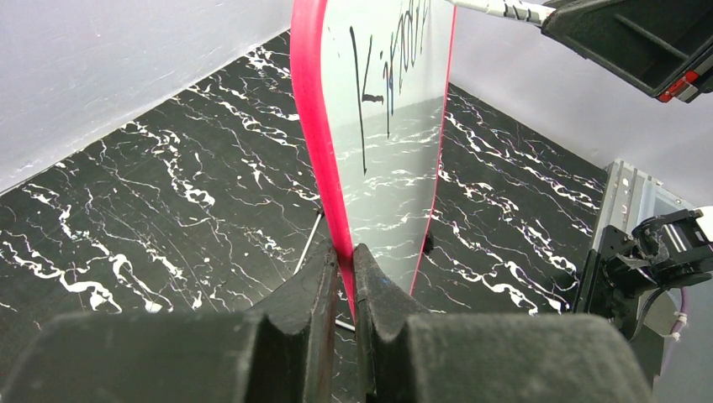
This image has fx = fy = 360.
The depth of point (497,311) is 0.50 m.
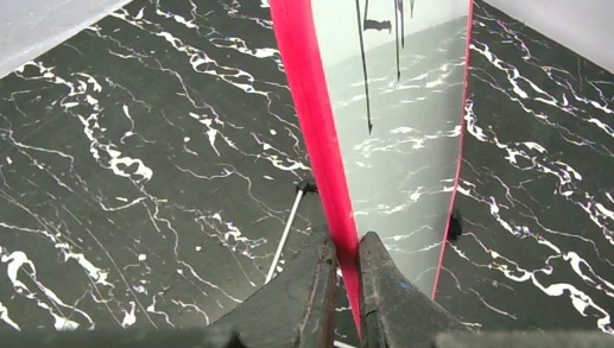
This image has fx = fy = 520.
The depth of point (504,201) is 0.55 m.
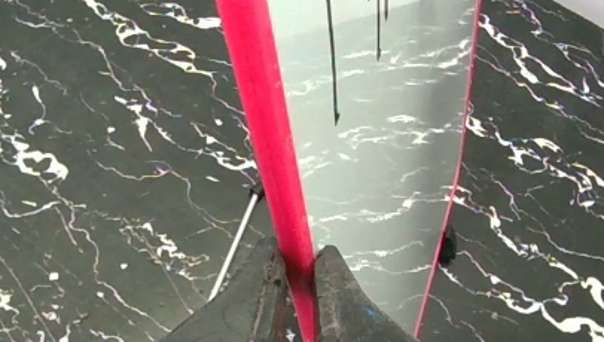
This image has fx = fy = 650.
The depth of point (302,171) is 0.13 m.
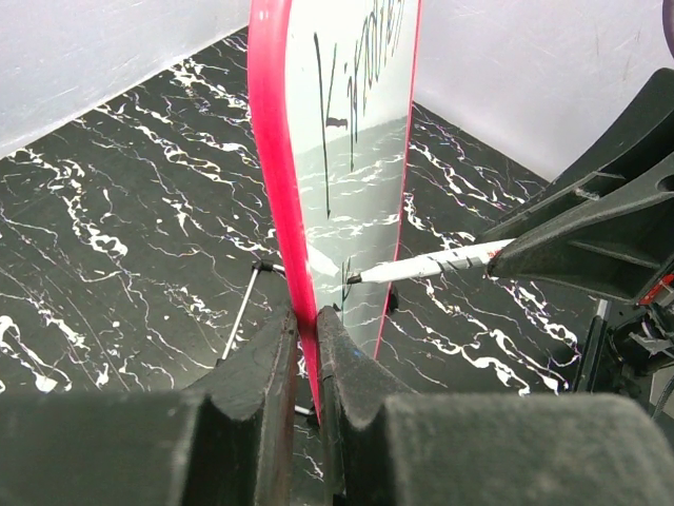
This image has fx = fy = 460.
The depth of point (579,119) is 0.71 m.
